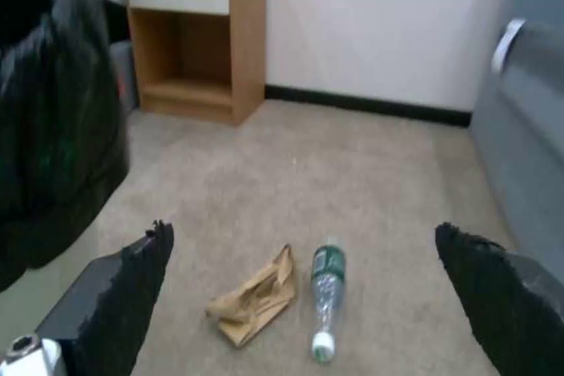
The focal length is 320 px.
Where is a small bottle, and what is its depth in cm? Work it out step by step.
Location: (326, 295)
Edge pixels: (313, 302), (341, 303)
Span in pixels = √((341 - 313)² + (303 - 302)²) = 28 px
Real span ≈ 4.5 cm
Distance from the camera = focal length × real span / span in pixels = 320 × 4.5 / 28 = 51.4 cm
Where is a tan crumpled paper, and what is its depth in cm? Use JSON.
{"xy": [256, 304], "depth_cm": 50.0}
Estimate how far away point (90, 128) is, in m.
0.279
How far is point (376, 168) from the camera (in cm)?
94.5
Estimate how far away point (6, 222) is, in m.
0.251
